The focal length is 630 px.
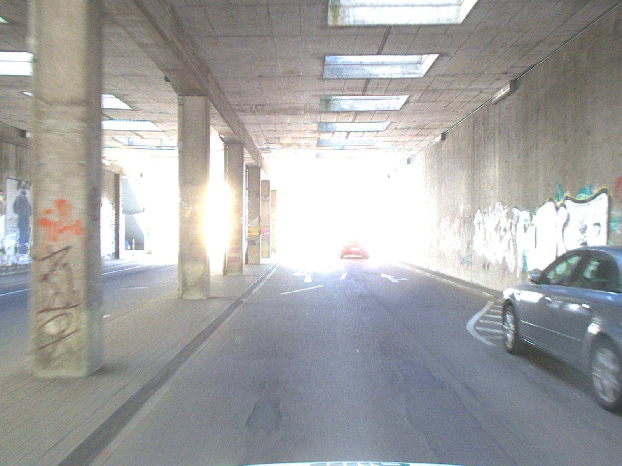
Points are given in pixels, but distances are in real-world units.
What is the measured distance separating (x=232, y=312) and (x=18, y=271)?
47.3 ft

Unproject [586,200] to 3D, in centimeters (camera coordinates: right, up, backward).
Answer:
(494, 55, -1112)

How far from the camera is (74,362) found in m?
6.15

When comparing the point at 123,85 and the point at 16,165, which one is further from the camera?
the point at 16,165

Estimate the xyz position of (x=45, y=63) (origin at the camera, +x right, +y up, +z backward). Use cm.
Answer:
(-256, 156, -612)

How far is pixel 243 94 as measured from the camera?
1604 centimetres

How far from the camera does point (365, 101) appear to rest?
18333 millimetres

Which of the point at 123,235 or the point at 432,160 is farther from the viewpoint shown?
the point at 123,235

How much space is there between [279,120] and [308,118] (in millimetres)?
914

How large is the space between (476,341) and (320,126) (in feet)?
46.7

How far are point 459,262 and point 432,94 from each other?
6562 millimetres

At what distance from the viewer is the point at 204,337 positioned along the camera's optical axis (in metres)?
8.95

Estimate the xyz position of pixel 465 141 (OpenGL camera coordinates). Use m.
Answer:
(4.92, 2.75, -19.81)

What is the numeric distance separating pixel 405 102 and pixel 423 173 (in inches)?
403

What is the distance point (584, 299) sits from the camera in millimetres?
6169

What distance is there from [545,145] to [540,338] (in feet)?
22.9

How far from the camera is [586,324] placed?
6086mm

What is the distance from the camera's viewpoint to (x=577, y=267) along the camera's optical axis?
6647 mm

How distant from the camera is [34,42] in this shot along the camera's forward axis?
6325 mm

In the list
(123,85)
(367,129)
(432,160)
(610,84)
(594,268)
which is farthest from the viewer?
(432,160)

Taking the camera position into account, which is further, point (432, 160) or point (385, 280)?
point (432, 160)

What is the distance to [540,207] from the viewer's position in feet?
44.3

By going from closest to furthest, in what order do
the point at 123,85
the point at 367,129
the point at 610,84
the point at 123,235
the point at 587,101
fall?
the point at 610,84, the point at 587,101, the point at 123,85, the point at 367,129, the point at 123,235
